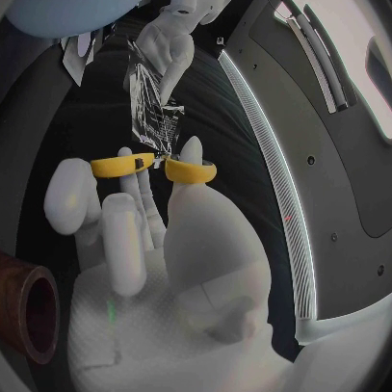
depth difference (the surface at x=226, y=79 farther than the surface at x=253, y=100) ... 0.23 meters
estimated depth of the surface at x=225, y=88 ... 1.52 meters
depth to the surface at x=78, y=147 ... 0.42 meters
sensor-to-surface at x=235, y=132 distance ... 1.24 meters
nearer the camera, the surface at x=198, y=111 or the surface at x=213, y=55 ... The surface at x=198, y=111
